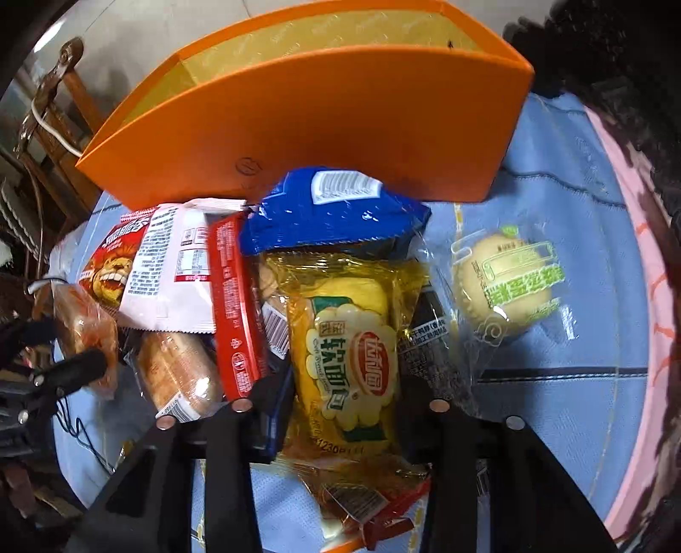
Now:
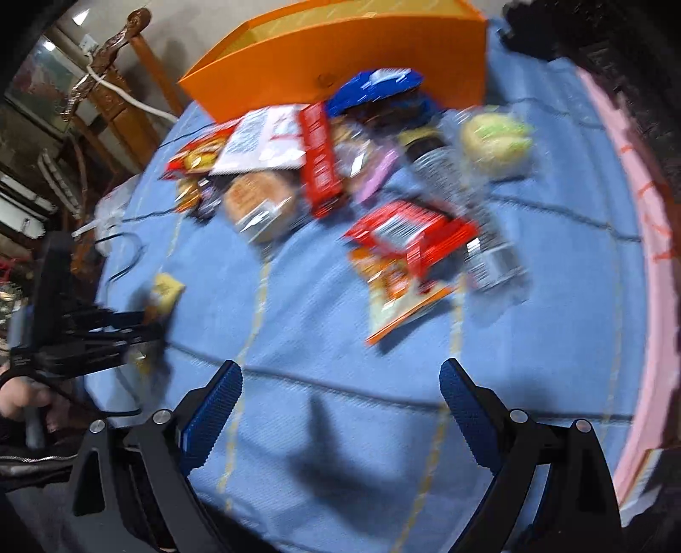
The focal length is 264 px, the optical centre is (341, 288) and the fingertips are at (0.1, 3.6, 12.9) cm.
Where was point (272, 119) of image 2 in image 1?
[176, 238]
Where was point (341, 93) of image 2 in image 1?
[265, 214]
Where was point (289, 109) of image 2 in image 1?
[199, 220]
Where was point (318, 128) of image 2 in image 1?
[230, 279]
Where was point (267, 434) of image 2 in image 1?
out of view
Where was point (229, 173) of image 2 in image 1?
[133, 328]
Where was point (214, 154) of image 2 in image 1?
[118, 288]
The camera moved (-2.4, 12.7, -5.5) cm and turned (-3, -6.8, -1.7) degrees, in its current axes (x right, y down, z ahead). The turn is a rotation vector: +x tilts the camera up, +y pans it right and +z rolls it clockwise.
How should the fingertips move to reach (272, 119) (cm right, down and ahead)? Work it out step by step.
Same point in image 1: (176, 238)
Lens distortion: too large to triangulate
Depth by eye ≈ 22.6 cm
Right of the camera ≈ -7.2 cm
Down from the camera ≈ -17.5 cm
Offset = (right, down, depth) - fingertips = (-7.2, -17.5, 22.6) - (0.1, 3.6, 12.9) = (-7.3, -21.1, 9.7) cm
If I closed now, would that point be between the fingertips? no
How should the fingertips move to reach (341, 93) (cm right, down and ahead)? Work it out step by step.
Same point in image 1: (265, 214)
Lens distortion: too large to triangulate
Depth by eye ≈ 18.6 cm
Right of the camera ≈ 0.1 cm
Down from the camera ≈ -17.1 cm
Offset = (right, down, depth) - fingertips = (0.1, -17.1, 18.6) - (0.1, 3.6, 12.9) = (0.0, -20.7, 5.7) cm
If I closed now, would that point be between the fingertips? no
